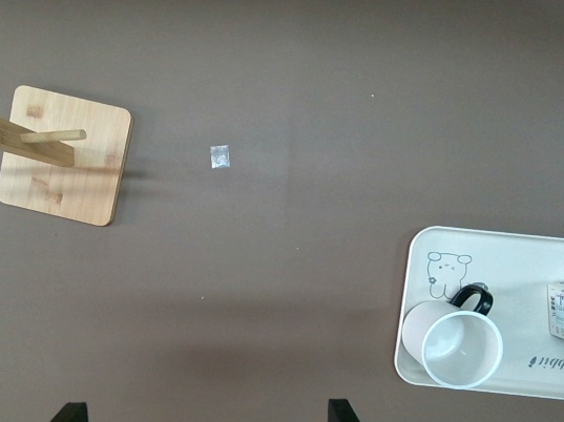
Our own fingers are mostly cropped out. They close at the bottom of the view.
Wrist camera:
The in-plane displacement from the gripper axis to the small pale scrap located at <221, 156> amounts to 11 millimeters left and 162 millimeters up.
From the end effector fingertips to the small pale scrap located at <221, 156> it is 429 millimeters.
